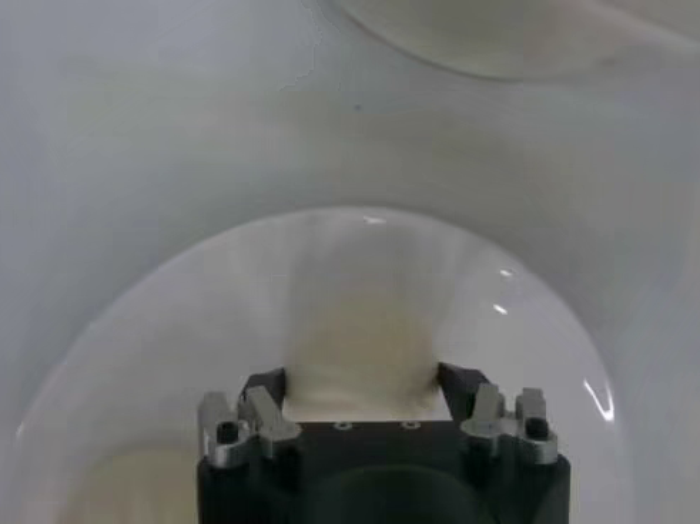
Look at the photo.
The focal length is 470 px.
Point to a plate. (126, 385)
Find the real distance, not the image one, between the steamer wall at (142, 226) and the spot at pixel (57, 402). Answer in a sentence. This photo doesn't show any steamer wall.
